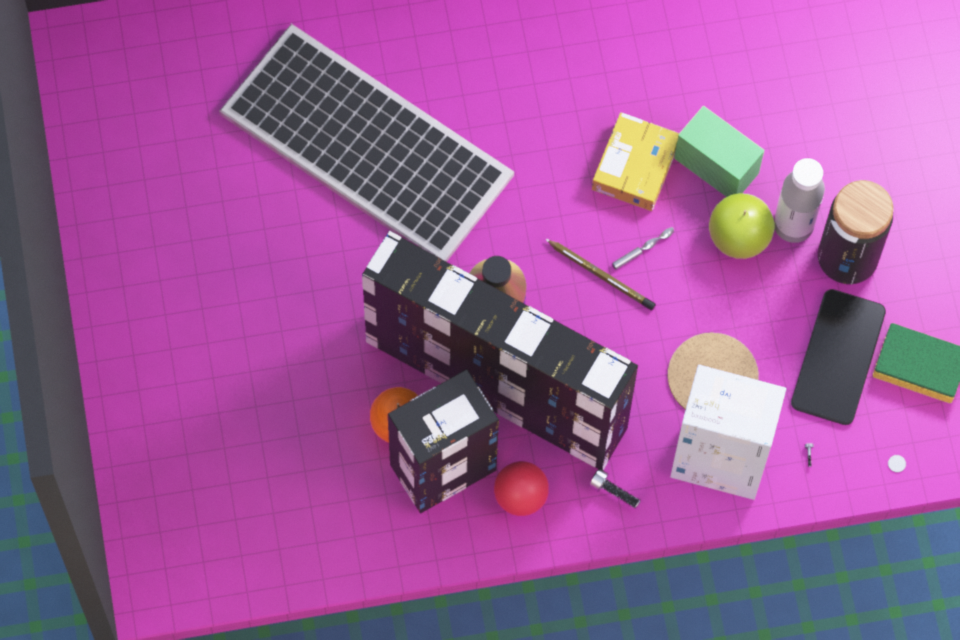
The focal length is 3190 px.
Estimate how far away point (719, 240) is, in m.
3.383
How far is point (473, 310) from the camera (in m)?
3.184
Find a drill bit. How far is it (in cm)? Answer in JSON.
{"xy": [639, 250], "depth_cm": 341.4}
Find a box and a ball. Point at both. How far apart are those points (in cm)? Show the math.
Box: pixel (443, 441), depth: about 316.9 cm
Ball: pixel (521, 488), depth: about 327.0 cm
Difference across the image: about 9.4 cm
Depth difference = 327.0 - 316.9 = 10.1 cm
Distance = sqrt(difference across the image^2 + depth difference^2) = sqrt(9.4^2 + 10.1^2) = 13.8 cm
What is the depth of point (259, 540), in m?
3.305
